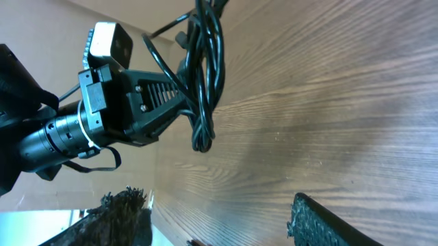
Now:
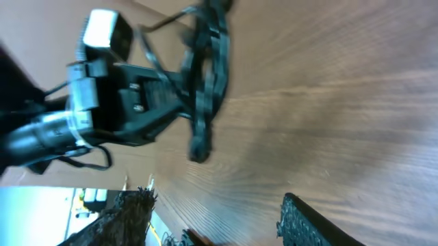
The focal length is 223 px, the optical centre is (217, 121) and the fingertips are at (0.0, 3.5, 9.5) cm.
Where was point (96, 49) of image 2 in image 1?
[100, 58]
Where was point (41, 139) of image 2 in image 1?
[55, 142]
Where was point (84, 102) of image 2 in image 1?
[94, 105]
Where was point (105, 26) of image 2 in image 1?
[107, 36]
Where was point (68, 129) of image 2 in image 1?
[81, 131]
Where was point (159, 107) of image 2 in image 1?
[163, 106]
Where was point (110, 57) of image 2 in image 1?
[113, 64]
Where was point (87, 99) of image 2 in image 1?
[97, 102]
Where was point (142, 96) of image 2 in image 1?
[146, 97]
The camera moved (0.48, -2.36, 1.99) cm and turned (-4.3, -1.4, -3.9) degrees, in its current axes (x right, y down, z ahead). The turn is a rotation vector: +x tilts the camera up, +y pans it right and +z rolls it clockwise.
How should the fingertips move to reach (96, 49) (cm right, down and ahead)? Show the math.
Same point in image 1: (100, 58)
Lens distortion: small
Without the rotation = (100, 58) rotated by (4.3, 1.4, 3.9) degrees = (109, 33)
Disparity in y = 33 - 49 = -16 px
Pixels from centre = 33 - 121 = -88 px
Depth = (focal length × move down - pixels from centre × move ahead) / disparity = (223 × (-2.36) - (-88) × 1.99) / (-16) = (-526.28 - (-175.12)) / (-16) = -351.16 / (-16) = 21.9 cm
Right of the camera ≈ -12.0 cm
Down from the camera ≈ -7.2 cm
Offset = (right, down, depth) - fingertips = (-12.0, -7.2, 21.9) - (0.0, 3.5, 9.5) = (-12.0, -10.7, 12.4) cm
Would the fingertips close on that exact spot? no
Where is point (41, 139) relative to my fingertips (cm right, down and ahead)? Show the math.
Same point in image 1: (55, 142)
Lens distortion: small
Without the rotation = (55, 142) rotated by (4.3, 1.4, 3.9) degrees = (63, 114)
Disparity in y = 114 - 139 = -25 px
Pixels from centre = 114 - 121 = -7 px
Depth = (focal length × move down - pixels from centre × move ahead) / disparity = (223 × (-2.36) - (-7) × 1.99) / (-25) = (-526.28 - (-13.93)) / (-25) = -512.35 / (-25) = 20.5 cm
Right of the camera ≈ -16.4 cm
Down from the camera ≈ 1.7 cm
Offset = (right, down, depth) - fingertips = (-16.4, 1.7, 20.5) - (0.0, 3.5, 9.5) = (-16.4, -1.8, 11.0) cm
Would the fingertips close on that exact spot? no
